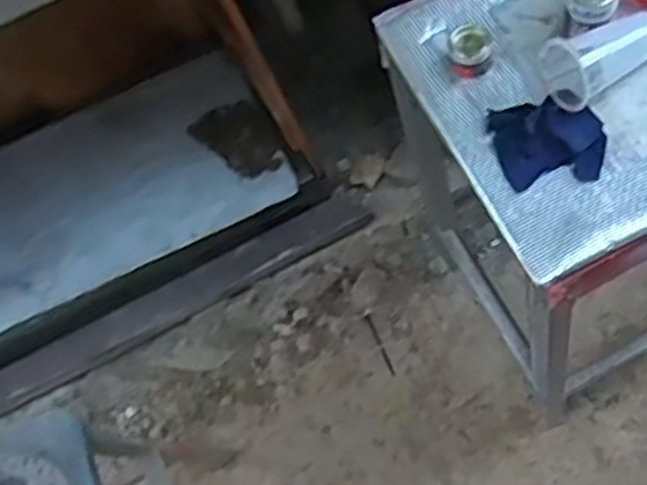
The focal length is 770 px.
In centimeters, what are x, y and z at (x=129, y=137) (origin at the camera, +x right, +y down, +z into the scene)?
(-39.1, -21.4, 182.6)

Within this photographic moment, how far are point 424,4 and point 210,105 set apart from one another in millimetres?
816

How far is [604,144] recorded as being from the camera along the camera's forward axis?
0.950m

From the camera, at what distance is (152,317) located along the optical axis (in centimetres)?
179.0

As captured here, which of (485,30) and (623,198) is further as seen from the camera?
(485,30)

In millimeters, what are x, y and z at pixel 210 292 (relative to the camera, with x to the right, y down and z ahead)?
(-233, 116, 1786)

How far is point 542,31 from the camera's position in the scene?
1065 mm

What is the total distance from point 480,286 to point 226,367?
2.050 ft

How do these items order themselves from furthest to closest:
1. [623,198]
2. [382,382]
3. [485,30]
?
1. [382,382]
2. [485,30]
3. [623,198]

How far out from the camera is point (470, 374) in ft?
5.376

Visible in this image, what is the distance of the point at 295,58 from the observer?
194.8cm

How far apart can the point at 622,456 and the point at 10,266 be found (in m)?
1.282

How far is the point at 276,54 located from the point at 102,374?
825 mm

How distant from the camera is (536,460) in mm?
1529

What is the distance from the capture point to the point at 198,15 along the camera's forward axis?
1.845 metres

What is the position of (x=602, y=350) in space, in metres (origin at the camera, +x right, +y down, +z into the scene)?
(0.587, 0.225, 1.532)

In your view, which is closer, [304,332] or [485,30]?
[485,30]

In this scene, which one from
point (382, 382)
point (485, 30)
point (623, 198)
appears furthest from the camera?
point (382, 382)

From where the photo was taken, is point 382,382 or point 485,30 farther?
point 382,382

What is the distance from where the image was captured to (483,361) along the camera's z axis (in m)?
1.636

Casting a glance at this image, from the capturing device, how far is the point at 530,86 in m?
1.034

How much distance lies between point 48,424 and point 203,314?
621mm

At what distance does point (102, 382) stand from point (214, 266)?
345 millimetres
